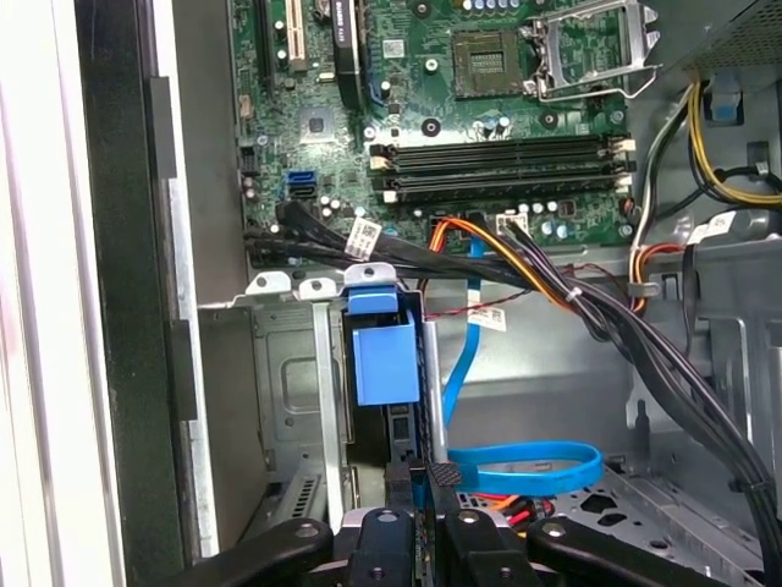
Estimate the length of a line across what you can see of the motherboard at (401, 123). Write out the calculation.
Actual span ≈ 24.7 cm
Edge pixels: (237, 123), (626, 123)
Span in pixels = 626 - 237 = 389 px
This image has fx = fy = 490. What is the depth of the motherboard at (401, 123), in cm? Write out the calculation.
Distance = focal length × actual span / span in pixels = 490 × 24.7 / 389 = 31.1 cm
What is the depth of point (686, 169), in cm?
31.6
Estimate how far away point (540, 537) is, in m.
0.106
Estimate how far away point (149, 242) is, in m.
0.146
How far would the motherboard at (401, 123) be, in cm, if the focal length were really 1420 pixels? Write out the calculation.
Distance = focal length × actual span / span in pixels = 1420 × 24.7 / 389 = 90.2 cm
